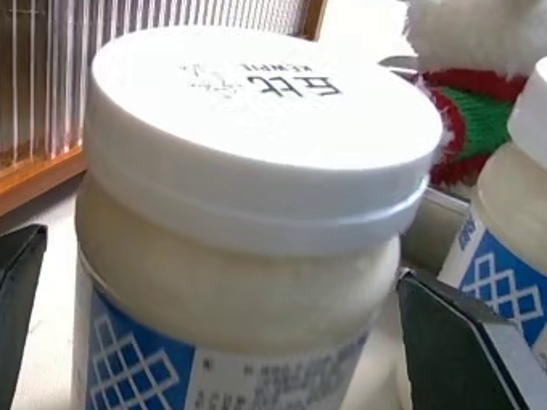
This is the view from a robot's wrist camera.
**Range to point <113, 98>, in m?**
0.091

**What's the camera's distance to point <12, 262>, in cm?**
9.7

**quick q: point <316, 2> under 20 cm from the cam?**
nope

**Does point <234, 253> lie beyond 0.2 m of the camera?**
nope

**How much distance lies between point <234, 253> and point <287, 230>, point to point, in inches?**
0.4

